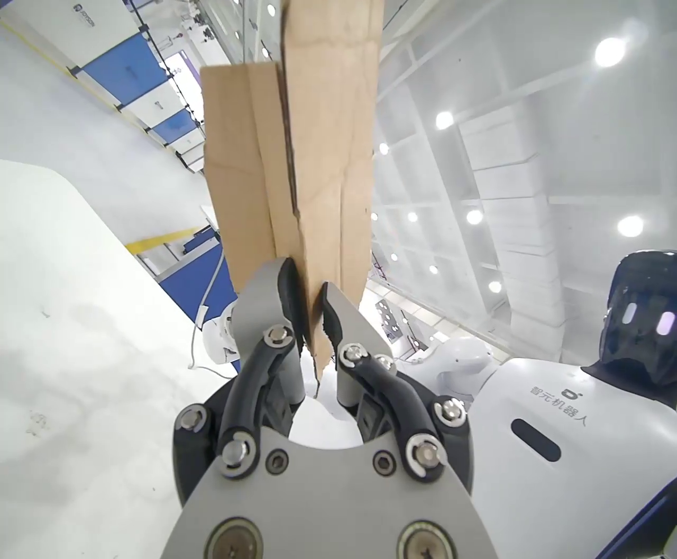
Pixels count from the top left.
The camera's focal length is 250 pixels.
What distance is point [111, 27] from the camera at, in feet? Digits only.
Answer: 8
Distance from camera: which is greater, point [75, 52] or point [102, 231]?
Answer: point [75, 52]
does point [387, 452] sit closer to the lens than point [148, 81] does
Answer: yes
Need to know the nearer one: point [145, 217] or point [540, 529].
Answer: point [540, 529]
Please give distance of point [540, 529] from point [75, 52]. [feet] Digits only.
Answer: 16
